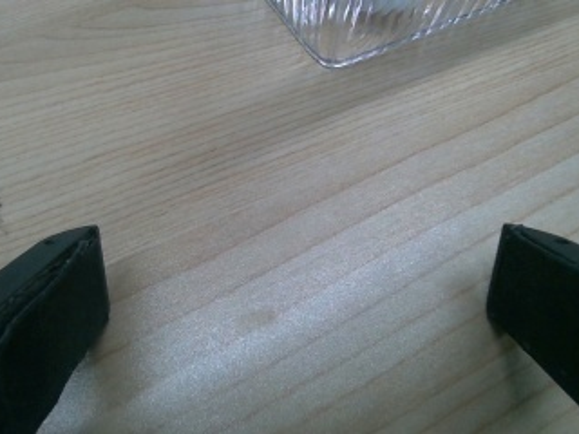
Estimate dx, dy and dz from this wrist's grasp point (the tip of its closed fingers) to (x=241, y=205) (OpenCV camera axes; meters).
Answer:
(-0.014, -0.011, 0.002)

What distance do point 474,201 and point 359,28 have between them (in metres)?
0.070

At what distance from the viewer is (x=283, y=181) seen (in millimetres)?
121

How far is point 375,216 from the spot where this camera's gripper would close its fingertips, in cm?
2.7

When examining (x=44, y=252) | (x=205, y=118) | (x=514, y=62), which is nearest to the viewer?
(x=44, y=252)

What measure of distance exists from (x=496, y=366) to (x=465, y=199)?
4.8 centimetres

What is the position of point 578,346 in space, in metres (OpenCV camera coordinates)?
(0.052, 0.023, 0.075)

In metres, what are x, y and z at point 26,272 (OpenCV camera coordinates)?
(-0.044, 0.009, 0.062)

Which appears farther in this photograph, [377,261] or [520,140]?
[520,140]

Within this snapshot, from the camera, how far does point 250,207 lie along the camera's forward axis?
116 mm

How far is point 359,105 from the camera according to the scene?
0.135 m

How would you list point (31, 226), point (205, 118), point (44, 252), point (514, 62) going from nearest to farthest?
1. point (44, 252)
2. point (31, 226)
3. point (205, 118)
4. point (514, 62)

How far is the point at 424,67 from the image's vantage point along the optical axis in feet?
0.474

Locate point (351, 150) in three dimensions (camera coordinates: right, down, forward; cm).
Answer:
(2.0, -2.1, 12.8)

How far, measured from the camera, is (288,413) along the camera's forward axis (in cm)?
9.5

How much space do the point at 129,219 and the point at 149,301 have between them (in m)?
0.025

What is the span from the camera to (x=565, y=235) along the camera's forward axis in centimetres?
12.4

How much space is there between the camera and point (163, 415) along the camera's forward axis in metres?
0.091

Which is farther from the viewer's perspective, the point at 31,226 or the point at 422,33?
the point at 422,33

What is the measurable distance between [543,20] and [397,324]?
134mm

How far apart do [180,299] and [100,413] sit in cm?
3.2

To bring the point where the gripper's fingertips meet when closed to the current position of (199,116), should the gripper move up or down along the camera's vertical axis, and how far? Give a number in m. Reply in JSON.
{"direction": "up", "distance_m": 0.041}

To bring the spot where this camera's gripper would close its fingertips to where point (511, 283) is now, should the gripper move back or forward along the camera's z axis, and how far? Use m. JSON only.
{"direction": "back", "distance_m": 0.025}

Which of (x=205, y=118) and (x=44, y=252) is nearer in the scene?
(x=44, y=252)

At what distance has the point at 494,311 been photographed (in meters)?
0.109

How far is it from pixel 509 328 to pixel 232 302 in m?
0.068

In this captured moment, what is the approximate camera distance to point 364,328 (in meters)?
0.106
